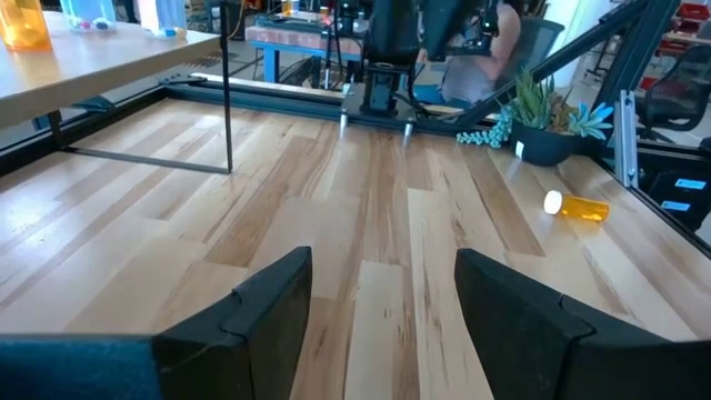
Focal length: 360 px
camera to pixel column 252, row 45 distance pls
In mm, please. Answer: 1570 millimetres
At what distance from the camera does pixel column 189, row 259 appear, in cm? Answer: 28.8 centimetres
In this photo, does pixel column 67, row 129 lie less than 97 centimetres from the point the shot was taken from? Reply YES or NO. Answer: YES
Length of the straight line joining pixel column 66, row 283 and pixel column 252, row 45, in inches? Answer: 60.5 inches
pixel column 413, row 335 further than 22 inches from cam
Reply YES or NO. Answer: NO
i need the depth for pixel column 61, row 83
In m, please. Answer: 0.174 metres
